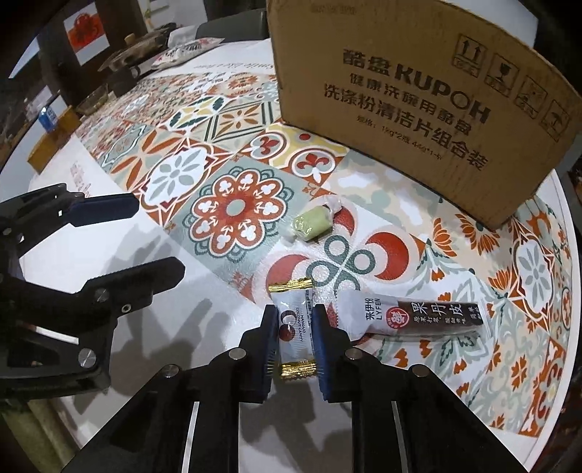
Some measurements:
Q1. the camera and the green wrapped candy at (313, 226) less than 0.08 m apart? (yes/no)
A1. No

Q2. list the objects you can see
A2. A cardboard box, a small green wrapped item, a packet with gold ends, a long packet with a dark section, a patterned table covering and black gripper parts.

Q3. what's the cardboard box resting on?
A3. the patterned table covering

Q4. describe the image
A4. Black gripper fingers reach toward small wrapped items on a table with a colourful floral tile-patterned covering, with a cardboard box behind them.

